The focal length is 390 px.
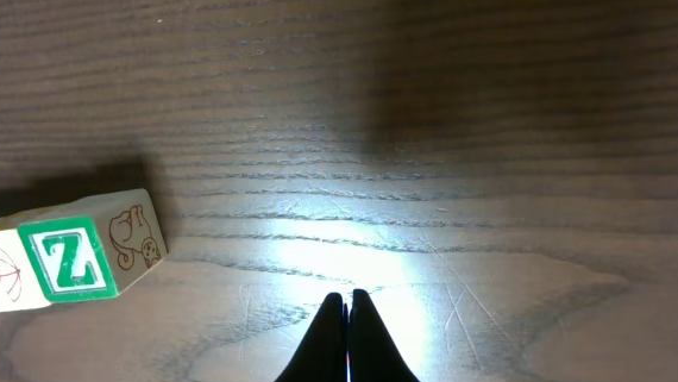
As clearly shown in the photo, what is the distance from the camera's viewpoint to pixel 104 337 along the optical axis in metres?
0.175

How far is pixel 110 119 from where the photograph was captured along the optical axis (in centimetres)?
14.4

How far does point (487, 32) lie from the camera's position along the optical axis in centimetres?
11.8

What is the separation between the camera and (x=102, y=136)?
5.78 inches

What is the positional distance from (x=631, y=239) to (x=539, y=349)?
5.2 centimetres

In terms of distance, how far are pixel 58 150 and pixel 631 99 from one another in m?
0.204

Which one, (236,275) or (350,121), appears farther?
(236,275)

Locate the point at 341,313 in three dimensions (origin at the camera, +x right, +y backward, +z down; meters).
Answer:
(0.001, -0.081, 0.026)

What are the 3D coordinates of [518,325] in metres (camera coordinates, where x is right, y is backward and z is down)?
(0.067, -0.144, 0.050)

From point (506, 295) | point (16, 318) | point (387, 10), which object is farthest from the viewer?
point (16, 318)

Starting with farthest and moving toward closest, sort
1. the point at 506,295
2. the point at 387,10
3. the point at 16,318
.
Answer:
the point at 16,318 > the point at 506,295 > the point at 387,10

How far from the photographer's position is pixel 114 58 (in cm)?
13.7

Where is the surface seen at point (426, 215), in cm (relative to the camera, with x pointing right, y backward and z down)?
(3.1, -13.7, 0.9)

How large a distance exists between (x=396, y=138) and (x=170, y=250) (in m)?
0.101

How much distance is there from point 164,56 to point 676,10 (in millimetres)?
161

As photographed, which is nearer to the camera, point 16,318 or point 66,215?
point 66,215

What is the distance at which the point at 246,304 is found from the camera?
0.159 metres

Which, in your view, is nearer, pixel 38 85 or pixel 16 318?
pixel 38 85

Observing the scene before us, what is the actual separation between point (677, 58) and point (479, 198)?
0.229 feet

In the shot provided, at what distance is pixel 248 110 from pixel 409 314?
9.8 cm

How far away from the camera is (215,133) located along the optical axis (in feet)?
0.460

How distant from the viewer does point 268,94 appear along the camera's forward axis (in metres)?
0.133

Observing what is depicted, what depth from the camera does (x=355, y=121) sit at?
0.132m
